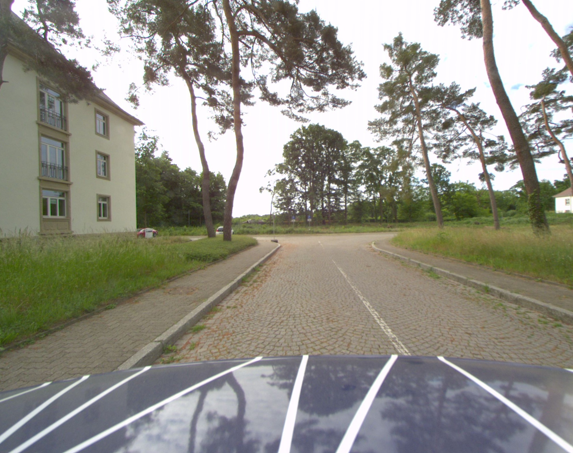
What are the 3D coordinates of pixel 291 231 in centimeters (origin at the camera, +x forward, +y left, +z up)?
(4035, -108, -77)

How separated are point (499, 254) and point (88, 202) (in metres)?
26.0

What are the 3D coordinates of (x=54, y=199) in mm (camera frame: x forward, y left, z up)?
(19050, 15504, 1850)

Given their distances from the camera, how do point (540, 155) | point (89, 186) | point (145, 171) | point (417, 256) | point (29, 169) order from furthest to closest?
point (145, 171) > point (540, 155) > point (89, 186) > point (29, 169) > point (417, 256)

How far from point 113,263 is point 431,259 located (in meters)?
11.0

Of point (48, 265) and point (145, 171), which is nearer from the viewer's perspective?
point (48, 265)

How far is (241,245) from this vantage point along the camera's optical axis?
15.9 meters

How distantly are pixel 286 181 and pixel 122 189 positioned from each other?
5100 cm

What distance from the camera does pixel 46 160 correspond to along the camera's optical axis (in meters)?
18.5

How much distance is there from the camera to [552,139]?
31817mm

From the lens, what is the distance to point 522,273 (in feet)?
21.4

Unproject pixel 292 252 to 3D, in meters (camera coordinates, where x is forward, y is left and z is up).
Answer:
(16.03, -0.48, -1.56)

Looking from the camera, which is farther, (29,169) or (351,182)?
(351,182)

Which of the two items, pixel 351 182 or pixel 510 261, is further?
pixel 351 182

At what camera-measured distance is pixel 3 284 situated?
4.72 meters

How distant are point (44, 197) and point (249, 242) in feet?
44.3

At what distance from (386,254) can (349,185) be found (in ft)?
200

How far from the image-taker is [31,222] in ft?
57.2

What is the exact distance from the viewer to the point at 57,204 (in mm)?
19306

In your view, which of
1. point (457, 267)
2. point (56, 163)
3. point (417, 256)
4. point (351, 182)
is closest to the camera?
point (457, 267)

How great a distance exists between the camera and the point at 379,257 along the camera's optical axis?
12734 millimetres

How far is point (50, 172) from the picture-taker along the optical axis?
18.7 metres

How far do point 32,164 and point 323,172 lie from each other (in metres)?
64.1
